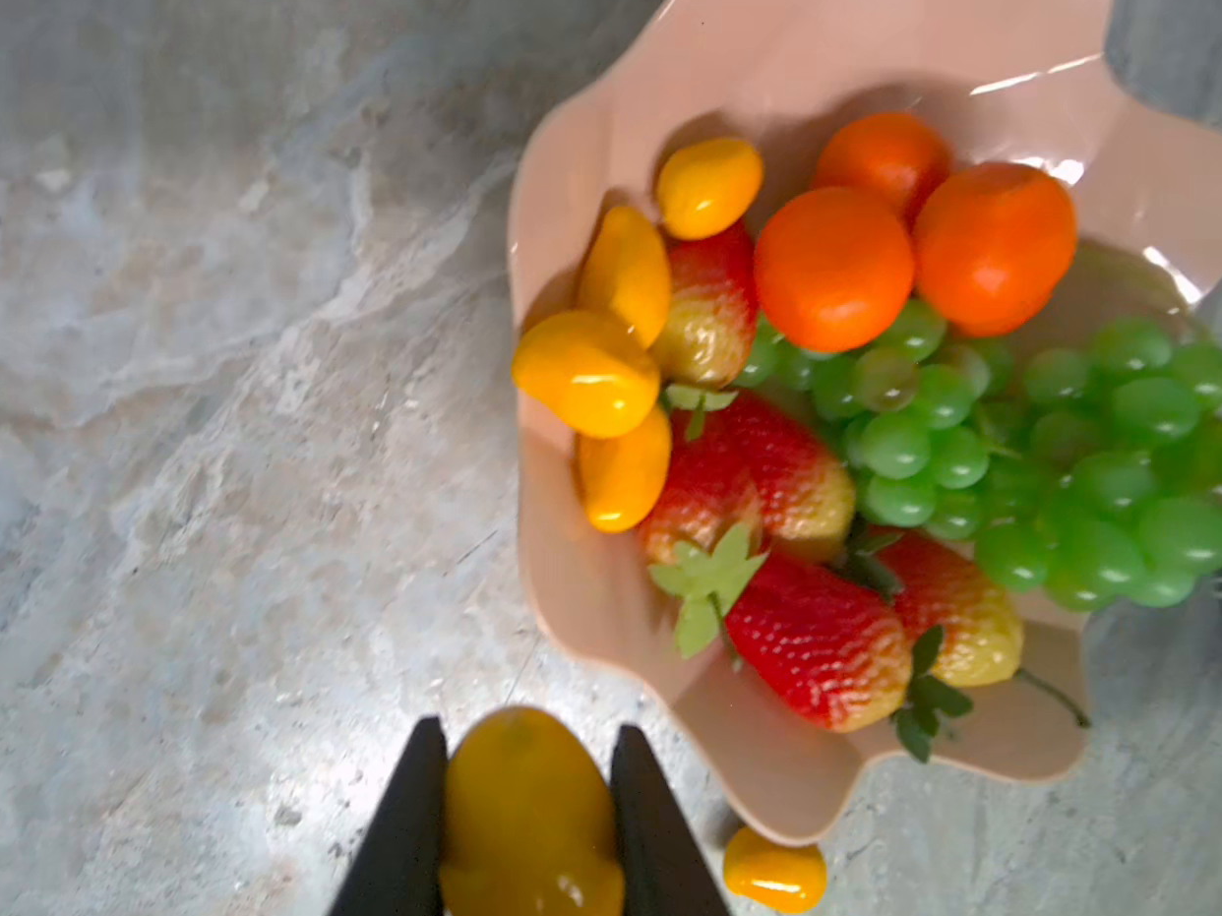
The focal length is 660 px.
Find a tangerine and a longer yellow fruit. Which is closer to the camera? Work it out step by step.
Tangerine: pixel (831, 247), depth ~ 18.6 cm
Longer yellow fruit: pixel (581, 366), depth ~ 16.1 cm
Compare the depths: 16.1 < 18.6
Closer: longer yellow fruit
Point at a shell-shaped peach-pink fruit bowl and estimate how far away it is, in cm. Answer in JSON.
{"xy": [819, 22], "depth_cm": 19.7}
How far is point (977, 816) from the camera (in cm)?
28.4
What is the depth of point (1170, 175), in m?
0.210
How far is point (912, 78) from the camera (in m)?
0.216
